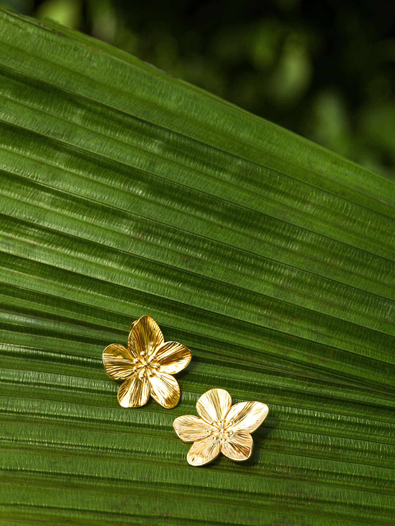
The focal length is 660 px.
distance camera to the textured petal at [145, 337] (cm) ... 25.5
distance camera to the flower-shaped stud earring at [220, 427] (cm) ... 24.2
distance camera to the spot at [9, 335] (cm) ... 25.5
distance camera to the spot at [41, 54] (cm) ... 24.5
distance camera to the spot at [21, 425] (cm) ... 23.5
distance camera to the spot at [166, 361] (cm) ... 25.2
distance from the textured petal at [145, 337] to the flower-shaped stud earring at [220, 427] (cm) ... 4.4
